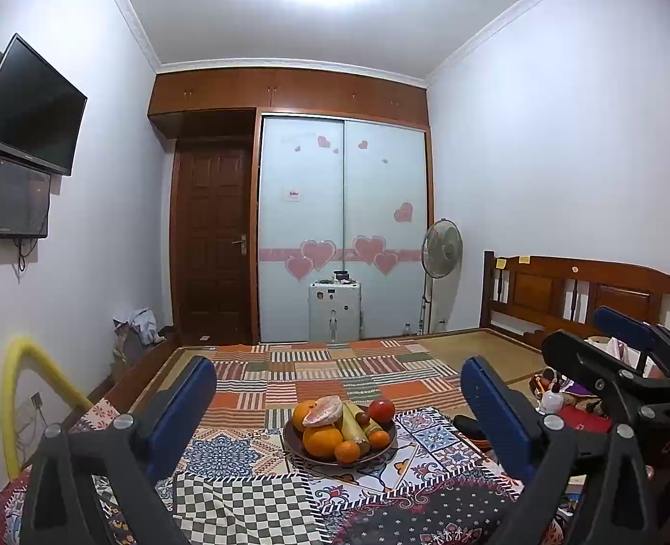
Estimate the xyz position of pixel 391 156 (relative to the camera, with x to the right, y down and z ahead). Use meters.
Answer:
(0.489, -1.017, 2.430)

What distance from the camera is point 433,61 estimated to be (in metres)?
2.028

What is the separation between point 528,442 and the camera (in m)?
0.063

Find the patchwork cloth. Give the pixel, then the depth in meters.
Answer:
(262, 509), 0.289 meters

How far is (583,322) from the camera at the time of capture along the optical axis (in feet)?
3.471

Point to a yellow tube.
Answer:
(9,387)

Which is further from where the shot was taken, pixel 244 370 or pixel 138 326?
pixel 138 326

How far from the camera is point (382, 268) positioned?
2477mm

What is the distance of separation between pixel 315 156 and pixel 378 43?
44.27 inches

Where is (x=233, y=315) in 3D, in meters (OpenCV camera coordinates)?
(-1.013, 0.424, 2.823)

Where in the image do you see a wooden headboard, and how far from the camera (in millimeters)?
(580,291), 1089 millimeters

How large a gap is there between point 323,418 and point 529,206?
162.7 cm

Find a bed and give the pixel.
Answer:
(329, 368)

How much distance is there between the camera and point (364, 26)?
164.5 centimetres

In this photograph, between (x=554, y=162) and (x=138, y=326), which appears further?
(x=138, y=326)

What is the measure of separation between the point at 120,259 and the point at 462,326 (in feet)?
8.606

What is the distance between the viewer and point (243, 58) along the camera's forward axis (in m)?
2.029

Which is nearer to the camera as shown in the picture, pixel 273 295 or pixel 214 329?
pixel 273 295

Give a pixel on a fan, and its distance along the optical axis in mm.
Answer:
(443, 248), 2011 mm

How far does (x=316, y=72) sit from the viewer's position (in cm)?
221.5

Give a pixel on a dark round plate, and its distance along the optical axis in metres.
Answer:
(387, 441), 0.411 metres

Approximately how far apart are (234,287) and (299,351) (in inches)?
62.49

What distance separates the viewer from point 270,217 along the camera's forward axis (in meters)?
2.293
